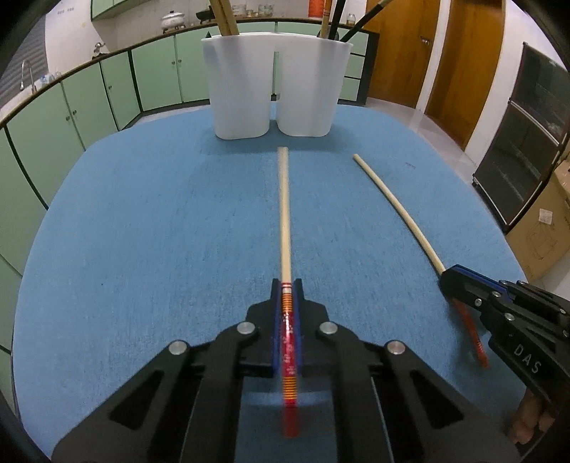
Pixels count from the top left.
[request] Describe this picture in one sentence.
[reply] A black gripper reaches over a blue table with red-ended wooden chopsticks and two white containers of utensils, in a kitchen with green cabinets.
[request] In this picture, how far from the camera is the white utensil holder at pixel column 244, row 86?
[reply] Around 176 mm.
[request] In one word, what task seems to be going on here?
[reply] Tidying
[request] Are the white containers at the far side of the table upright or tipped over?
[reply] Standing upright
